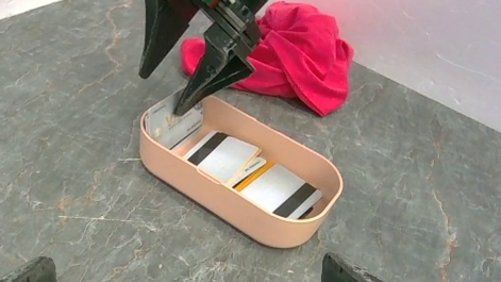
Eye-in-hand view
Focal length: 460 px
fingertips to the card holder seen at column 278, row 231 along approach axis - 14 cm.
sideways move to the card holder seen at column 278, row 231 - Right: 7 cm.
